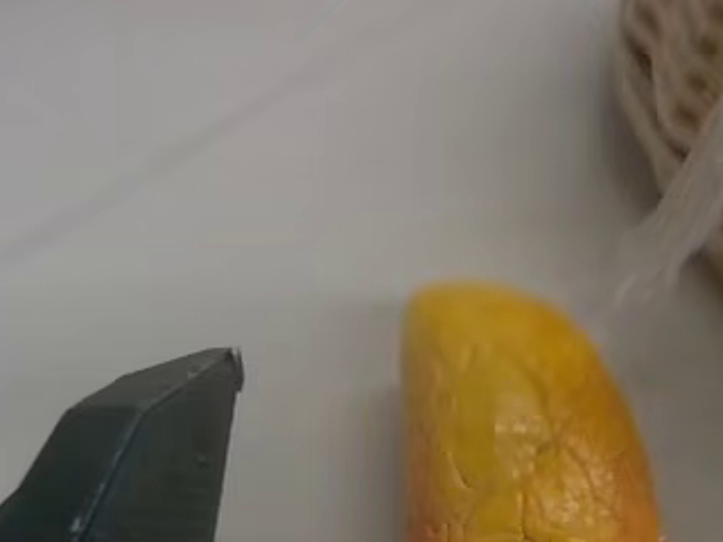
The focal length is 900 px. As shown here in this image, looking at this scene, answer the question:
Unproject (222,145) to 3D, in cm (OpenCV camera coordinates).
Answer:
(-3.5, -3.2, 23.4)

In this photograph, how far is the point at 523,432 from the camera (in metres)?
0.137

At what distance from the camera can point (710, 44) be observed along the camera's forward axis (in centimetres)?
17.7

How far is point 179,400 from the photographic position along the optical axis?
0.082 metres

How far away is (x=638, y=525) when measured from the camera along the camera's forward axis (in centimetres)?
13.1

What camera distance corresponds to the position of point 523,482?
131 mm

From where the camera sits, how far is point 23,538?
0.206ft

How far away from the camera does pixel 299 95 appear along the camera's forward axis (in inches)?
9.67

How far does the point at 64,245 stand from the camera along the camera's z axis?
8.41 inches

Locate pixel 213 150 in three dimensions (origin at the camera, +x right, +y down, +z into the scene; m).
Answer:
(-0.037, -0.031, 0.233)

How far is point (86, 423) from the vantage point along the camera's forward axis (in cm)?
7.4

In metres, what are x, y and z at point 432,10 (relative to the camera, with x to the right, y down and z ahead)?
(0.021, -0.077, 0.268)
